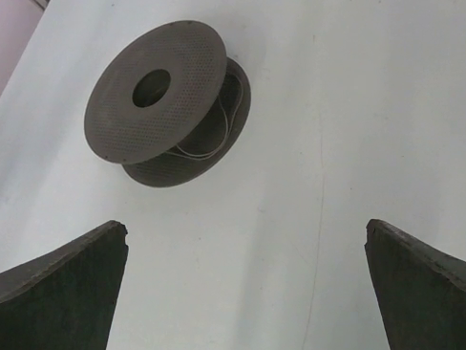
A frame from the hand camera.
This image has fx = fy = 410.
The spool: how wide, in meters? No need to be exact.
0.17 m
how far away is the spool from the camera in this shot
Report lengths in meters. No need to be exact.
0.46 m
